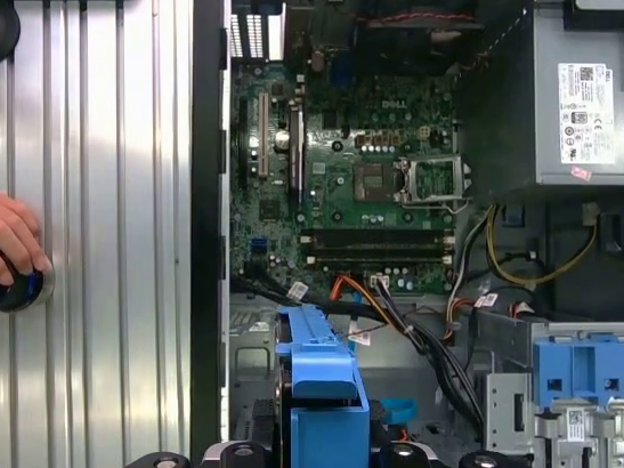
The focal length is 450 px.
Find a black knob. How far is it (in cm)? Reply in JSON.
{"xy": [29, 290], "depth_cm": 45.4}
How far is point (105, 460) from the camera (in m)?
0.483
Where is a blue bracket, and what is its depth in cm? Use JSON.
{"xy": [330, 433], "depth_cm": 12.1}
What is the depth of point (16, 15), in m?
0.491
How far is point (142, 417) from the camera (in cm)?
48.5
